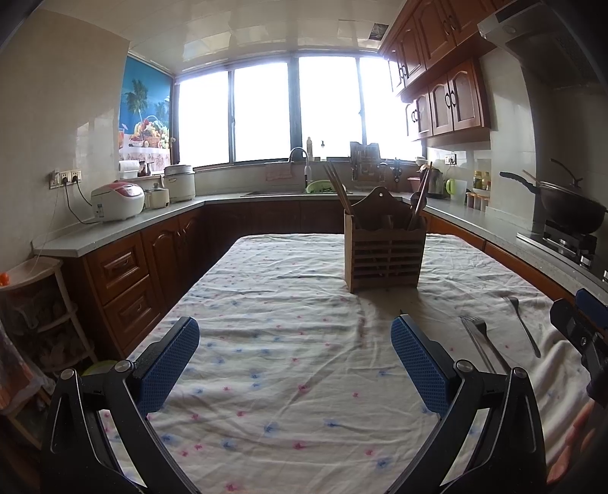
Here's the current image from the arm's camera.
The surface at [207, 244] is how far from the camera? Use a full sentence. Seen from the camera, the surface at [207, 244] lies at a depth of 1713 millimetres.
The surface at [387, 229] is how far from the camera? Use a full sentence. Seen from the camera, the surface at [387, 229] lies at a depth of 377 millimetres.
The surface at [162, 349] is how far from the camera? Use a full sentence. Seen from the camera, the surface at [162, 349] lies at a depth of 76 millimetres.
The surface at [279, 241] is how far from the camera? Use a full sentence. Seen from the camera, the surface at [279, 241] lies at a depth of 717 millimetres.
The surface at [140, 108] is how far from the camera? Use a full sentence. Seen from the camera, the surface at [140, 108] lies at a depth of 1526 millimetres.
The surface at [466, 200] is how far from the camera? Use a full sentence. Seen from the camera, the surface at [466, 200] lies at a depth of 1219 millimetres.
